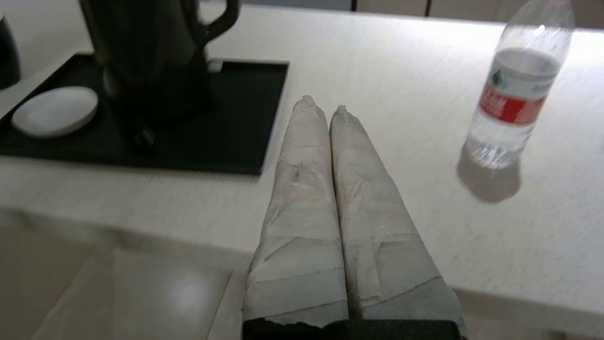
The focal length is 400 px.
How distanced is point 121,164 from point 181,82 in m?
0.128

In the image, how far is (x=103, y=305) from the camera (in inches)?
50.02

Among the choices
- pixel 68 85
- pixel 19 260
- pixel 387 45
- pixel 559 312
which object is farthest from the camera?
pixel 19 260

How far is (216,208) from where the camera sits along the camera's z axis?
42.6 centimetres

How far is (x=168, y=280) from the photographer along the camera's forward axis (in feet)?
4.353

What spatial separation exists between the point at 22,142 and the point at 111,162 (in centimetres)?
13.3

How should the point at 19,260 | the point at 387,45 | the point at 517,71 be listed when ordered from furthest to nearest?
1. the point at 19,260
2. the point at 387,45
3. the point at 517,71

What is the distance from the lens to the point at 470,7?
184.6cm

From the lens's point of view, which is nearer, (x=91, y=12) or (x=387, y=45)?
(x=91, y=12)

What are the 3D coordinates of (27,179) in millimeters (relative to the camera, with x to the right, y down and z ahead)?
(-316, 10, 454)

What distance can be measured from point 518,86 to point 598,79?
0.323m

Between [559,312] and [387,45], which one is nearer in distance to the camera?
[559,312]

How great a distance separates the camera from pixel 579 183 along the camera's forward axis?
17.88 inches

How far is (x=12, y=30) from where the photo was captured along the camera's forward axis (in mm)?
748

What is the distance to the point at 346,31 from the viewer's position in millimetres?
741

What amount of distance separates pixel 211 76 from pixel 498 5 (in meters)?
1.721

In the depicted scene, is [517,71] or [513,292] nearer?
[513,292]

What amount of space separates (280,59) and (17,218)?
428 mm

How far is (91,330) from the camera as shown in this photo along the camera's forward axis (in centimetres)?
121.9

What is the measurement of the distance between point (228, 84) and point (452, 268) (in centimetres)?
39.9

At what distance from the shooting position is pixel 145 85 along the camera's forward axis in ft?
1.609

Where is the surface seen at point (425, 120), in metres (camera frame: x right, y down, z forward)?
(0.165, -0.066, 0.539)

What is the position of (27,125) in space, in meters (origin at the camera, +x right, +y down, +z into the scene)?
(-0.355, -0.057, 0.509)
